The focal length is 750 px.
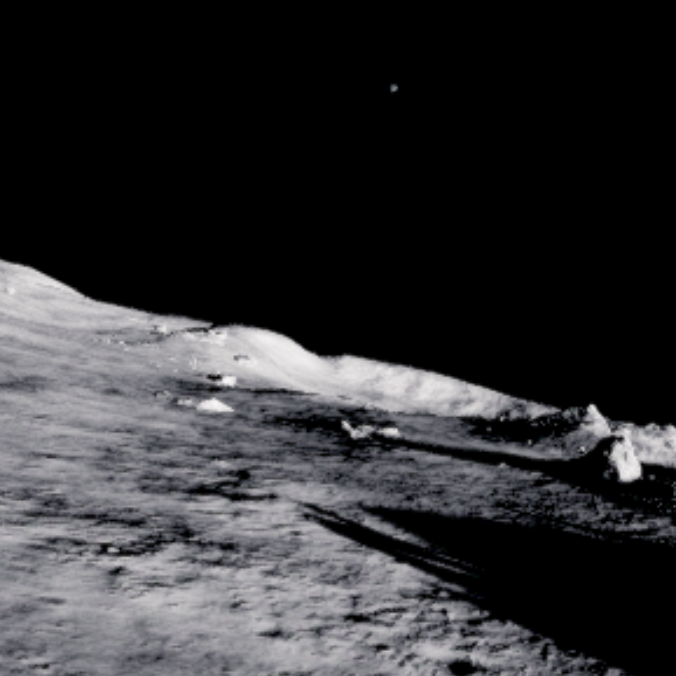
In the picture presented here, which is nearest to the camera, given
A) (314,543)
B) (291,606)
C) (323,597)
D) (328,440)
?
(291,606)

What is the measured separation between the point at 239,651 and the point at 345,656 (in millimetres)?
2965

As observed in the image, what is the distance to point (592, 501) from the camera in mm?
53616

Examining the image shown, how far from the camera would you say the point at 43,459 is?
98.1ft

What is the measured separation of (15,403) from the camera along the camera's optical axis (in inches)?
1679

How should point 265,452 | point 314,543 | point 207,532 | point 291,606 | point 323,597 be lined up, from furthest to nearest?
point 265,452 > point 314,543 > point 207,532 > point 323,597 > point 291,606

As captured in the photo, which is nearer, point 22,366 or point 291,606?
point 291,606

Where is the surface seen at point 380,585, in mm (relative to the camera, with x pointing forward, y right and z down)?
(25892, 1123, 8212)

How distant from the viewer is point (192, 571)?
21.4 m

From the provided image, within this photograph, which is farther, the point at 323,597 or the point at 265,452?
the point at 265,452

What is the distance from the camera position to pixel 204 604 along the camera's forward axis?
19101 millimetres

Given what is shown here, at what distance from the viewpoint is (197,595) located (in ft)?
64.4

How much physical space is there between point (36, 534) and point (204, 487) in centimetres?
1424

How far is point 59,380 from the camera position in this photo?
63.2 meters

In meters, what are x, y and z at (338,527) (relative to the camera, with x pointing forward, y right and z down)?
(33.30, -0.32, 8.18)

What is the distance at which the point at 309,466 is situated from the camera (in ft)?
161

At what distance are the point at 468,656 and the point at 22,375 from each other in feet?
157

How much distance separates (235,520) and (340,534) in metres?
4.90

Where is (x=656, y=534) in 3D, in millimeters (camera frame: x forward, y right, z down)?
(45391, 16855, 10726)

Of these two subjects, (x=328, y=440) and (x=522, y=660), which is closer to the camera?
(x=522, y=660)

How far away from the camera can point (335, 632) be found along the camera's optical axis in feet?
65.9

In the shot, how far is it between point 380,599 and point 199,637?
339 inches

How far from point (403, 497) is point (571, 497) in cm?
1543
